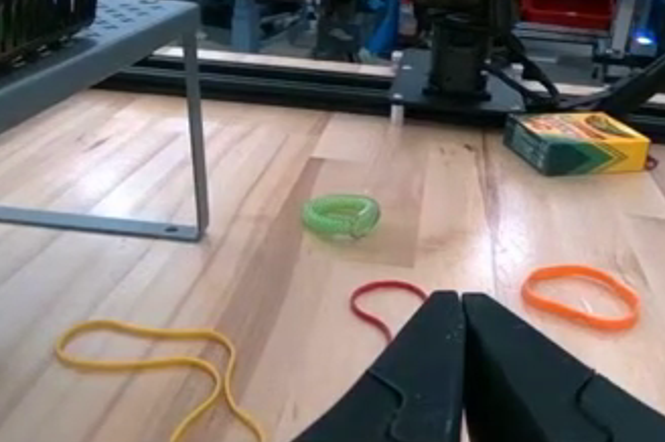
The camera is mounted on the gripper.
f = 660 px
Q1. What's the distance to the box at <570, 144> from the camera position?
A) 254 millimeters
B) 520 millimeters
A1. B

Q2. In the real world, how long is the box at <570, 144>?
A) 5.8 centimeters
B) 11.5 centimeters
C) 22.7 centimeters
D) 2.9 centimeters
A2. B

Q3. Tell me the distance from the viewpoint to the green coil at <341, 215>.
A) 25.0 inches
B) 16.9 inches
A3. B

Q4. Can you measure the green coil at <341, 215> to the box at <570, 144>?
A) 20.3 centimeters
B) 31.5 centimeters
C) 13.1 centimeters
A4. A

